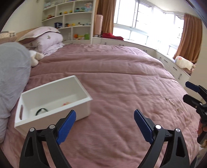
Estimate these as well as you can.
nearest to cam (the pink bed seen at column 116, row 80|the white box seen at column 51, row 102): The white box.
measured depth of point column 77, row 124: 257 millimeters.
point column 93, row 24 depth from viewpoint: 1118 millimeters.
the pink bed seen at column 116, row 80 / point column 114, row 23 distance: 2295 millimeters.
depth offset point column 130, row 79 relative to point column 120, row 104: 151 millimeters.
depth to point column 77, row 43: 1270 millimeters.
